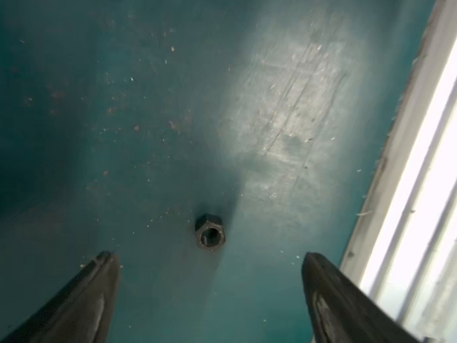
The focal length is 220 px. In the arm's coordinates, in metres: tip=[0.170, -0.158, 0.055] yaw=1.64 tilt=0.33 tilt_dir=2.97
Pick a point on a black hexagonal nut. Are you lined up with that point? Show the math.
Black hexagonal nut: at (208, 226)
Going straight down, the gripper lands at: (205, 216)
Gap right in the image ≈ 0.002 m
Gap up in the image ≈ -0.004 m
Image right, in the arm's axes = (cos(yaw), sin(yaw)) = (cos(1.64), sin(1.64)) = (-0.069, 0.998)
Image up, in the arm's axes = (-sin(yaw), cos(yaw)) = (-0.998, -0.069)
Move = gap right · image right + gap up · image up = 0.002 · (-0.069, 0.998) + (-0.004) · (-0.998, -0.069) = (0.004, 0.002) m
New position = tip + move = (0.170, -0.158) + (0.004, 0.002) = (0.174, -0.156) m
Length of the move = √(0.004² + 0.002²) = 0.004 m
Lined up (within 0.02 m)? 0.004 < 0.02, so yes
